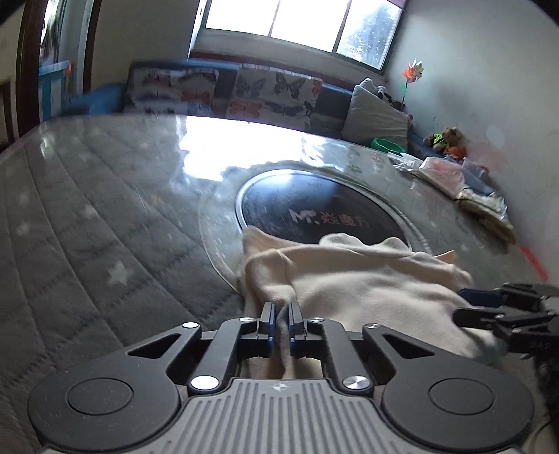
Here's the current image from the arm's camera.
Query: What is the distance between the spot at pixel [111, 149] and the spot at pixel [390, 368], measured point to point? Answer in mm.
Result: 436 millimeters.
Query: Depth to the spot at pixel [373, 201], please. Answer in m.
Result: 0.398 meters.
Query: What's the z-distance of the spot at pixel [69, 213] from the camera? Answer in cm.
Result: 20.8 centimeters.
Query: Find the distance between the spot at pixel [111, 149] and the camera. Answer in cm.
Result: 32.3 centimeters.
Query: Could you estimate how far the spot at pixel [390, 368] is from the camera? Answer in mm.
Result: 65 millimeters.
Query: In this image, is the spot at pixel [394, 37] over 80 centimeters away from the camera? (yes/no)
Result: Yes.
